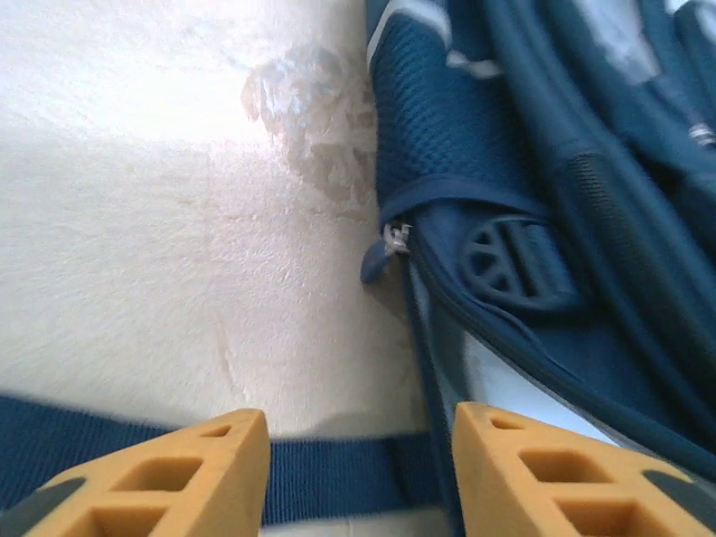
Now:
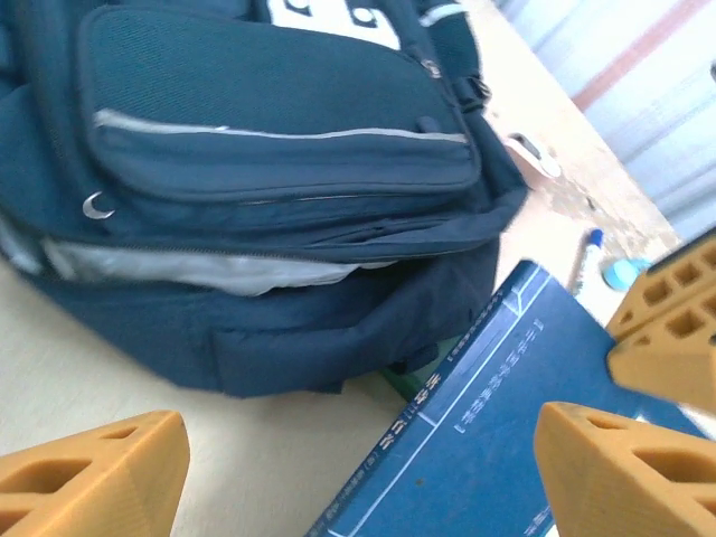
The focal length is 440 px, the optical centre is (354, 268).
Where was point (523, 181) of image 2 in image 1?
out of view
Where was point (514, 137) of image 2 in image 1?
out of view
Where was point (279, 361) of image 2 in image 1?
out of view
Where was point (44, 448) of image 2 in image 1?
on the gripper
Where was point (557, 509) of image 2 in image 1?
on the gripper
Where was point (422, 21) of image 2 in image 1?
out of view
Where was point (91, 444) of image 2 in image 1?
on the gripper
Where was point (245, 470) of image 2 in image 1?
out of view
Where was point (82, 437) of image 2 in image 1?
on the gripper
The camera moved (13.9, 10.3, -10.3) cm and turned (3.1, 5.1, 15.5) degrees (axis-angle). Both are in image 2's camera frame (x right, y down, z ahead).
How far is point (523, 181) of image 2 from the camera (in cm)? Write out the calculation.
In image 1: out of view, so can't triangulate
Depth ~ 30.3 cm
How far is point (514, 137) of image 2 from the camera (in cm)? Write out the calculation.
In image 1: out of view, so can't triangulate
Depth ~ 46.1 cm
